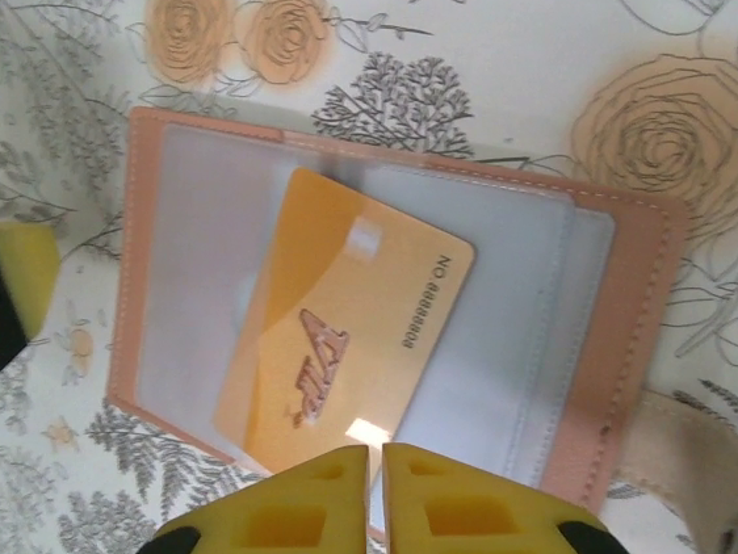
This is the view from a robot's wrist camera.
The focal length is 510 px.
The camera is separated from the point at (122, 515) by 20.3 centimetres.
From where the picture was taken, the point at (332, 244) is about 14.2 centimetres away.
In this image, the depth of the point at (334, 437) is roughly 14.7 centimetres.
In this image, the point at (5, 478) is behind the point at (142, 126) by roughly 6.4 centimetres.
The range from the camera to the point at (256, 303) is 15.8 centimetres.
The range from the camera to the point at (630, 307) is 11.2 centimetres.
A straight line from the point at (5, 478) to the point at (630, 307) would be 28.0 centimetres long.
As the crow flies, the point at (122, 515) to the point at (334, 437) is 11.5 centimetres.
